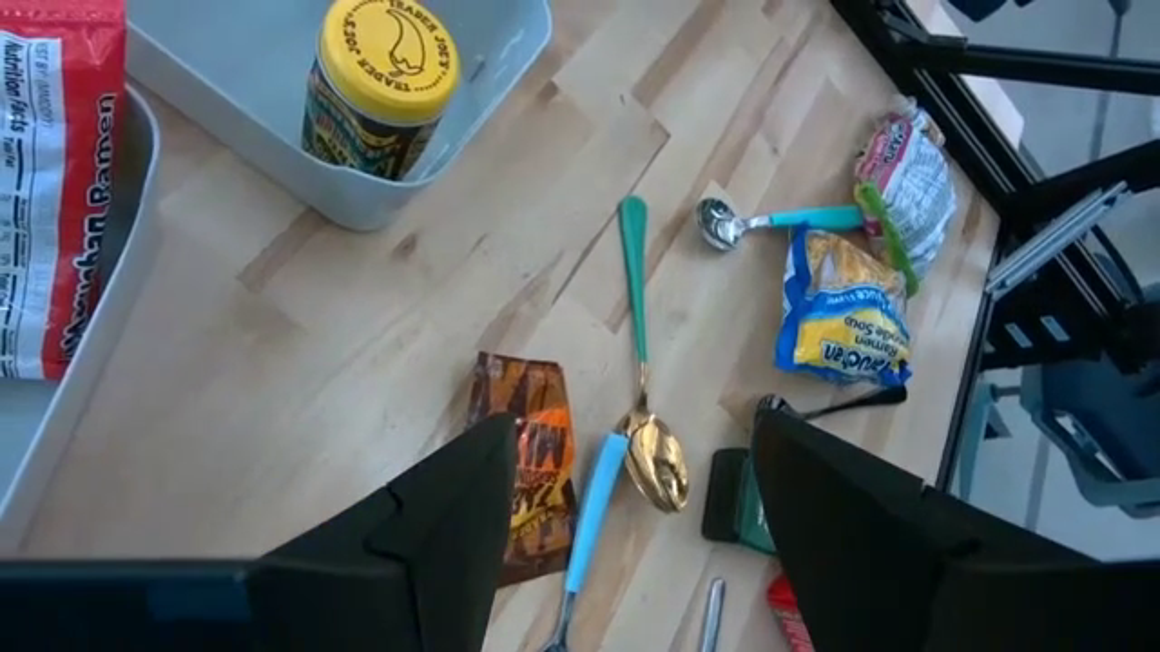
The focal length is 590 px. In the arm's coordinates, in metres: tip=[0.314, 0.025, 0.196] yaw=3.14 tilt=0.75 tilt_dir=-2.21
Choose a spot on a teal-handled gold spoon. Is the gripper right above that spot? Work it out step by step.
Teal-handled gold spoon: pixel (638, 363)
Where the gripper would land: (398, 456)
Gap right in the picture ≈ 0.144 m
Gap up in the picture ≈ 0.059 m
Picture right, in the arm's axes = (cos(yaw), sin(yaw)) = (cos(3.14), sin(3.14)) = (-1.000, 0.002)
Picture up, in the arm's axes = (-sin(yaw), cos(yaw)) = (-0.002, -1.000)
Move = gap right · picture right + gap up · picture up = 0.144 · (-1.000, 0.002) + 0.059 · (-0.002, -1.000) = (-0.144, -0.059) m
Goal = tip + move = (0.314, 0.025) + (-0.144, -0.059) = (0.170, -0.034) m
Length of the move = √((-0.144)² + (-0.059)²) = 0.156 m
Lined up (within 0.02 m)? 0.156 ≥ 0.02, so no
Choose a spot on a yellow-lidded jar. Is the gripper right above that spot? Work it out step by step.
Yellow-lidded jar: pixel (386, 66)
Where the gripper would land: (398, 456)
Gap right in the picture ≈ -0.037 m
Gap up in the picture ≈ 0.133 m
Picture right, in the arm's axes = (cos(yaw), sin(yaw)) = (cos(3.14), sin(3.14)) = (-1.000, 0.002)
Picture up, in the arm's axes = (-sin(yaw), cos(yaw)) = (-0.002, -1.000)
Move = gap right · picture right + gap up · picture up = -0.037 · (-1.000, 0.002) + 0.133 · (-0.002, -1.000) = (0.037, -0.133) m
Goal = tip + move = (0.314, 0.025) + (0.037, -0.133) = (0.351, -0.108) m
Length of the move = √(0.037² + (-0.133)²) = 0.138 m
Lined up (within 0.02 m)? 0.138 ≥ 0.02, so no
